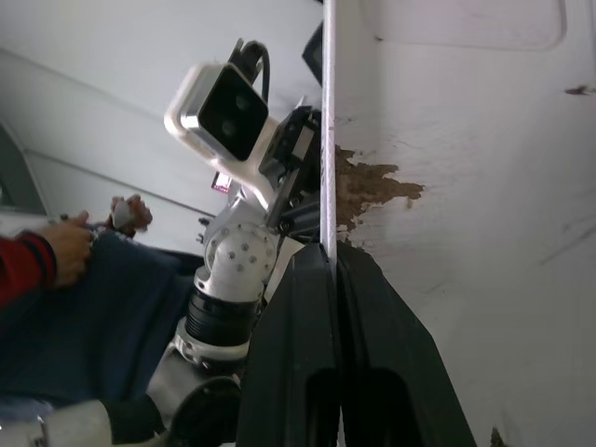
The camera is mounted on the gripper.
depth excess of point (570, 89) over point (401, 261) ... 3.3cm
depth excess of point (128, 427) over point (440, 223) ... 15.0cm
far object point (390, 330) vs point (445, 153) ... point (445, 153)
